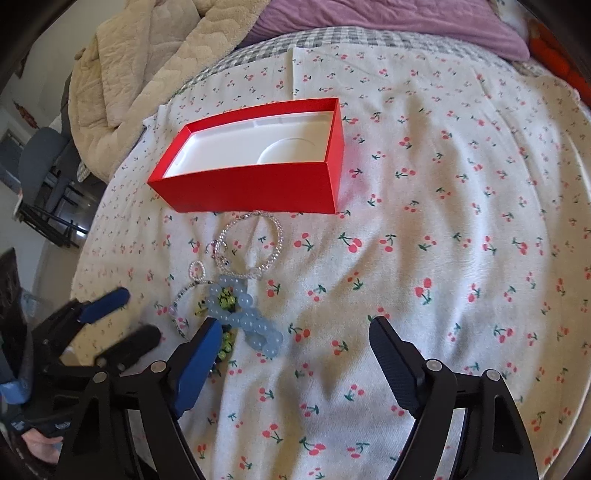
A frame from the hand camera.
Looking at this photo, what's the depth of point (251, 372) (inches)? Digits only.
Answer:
6
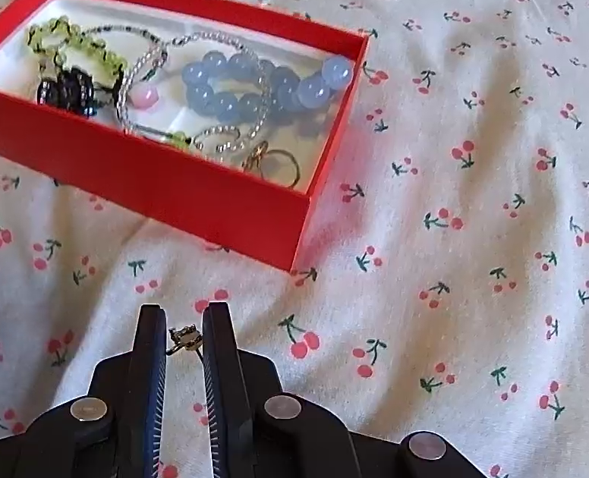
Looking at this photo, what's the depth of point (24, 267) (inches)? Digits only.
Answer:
7
